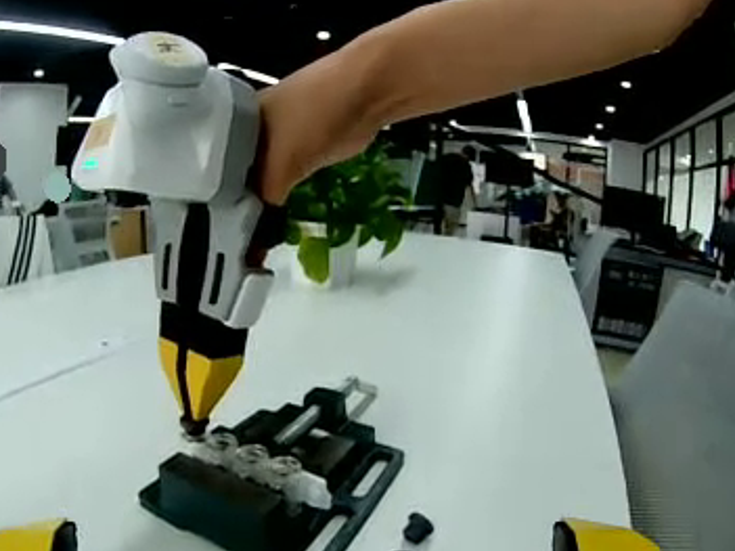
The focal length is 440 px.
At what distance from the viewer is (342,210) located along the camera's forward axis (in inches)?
32.53

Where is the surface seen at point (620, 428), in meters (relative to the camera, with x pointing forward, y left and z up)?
(0.389, -0.270, -0.145)

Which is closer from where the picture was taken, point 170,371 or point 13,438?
point 170,371

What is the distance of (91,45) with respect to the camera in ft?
13.67

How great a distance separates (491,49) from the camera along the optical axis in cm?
19.0

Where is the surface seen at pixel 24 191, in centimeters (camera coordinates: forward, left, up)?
(443.1, 434.3, 128.1)

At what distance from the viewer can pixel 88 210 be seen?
2.77m

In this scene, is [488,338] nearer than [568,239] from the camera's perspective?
Yes

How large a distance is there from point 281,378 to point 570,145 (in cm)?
720.2

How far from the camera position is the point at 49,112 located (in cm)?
469.7

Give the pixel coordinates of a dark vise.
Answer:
(333,491)

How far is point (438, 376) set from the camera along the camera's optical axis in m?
0.49

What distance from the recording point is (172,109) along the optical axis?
16.3 cm

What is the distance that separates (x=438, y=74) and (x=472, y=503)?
267mm

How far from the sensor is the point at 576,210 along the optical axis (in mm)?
4942

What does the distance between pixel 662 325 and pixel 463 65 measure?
392 millimetres

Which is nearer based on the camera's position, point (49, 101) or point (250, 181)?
point (250, 181)

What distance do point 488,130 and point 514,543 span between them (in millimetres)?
6739
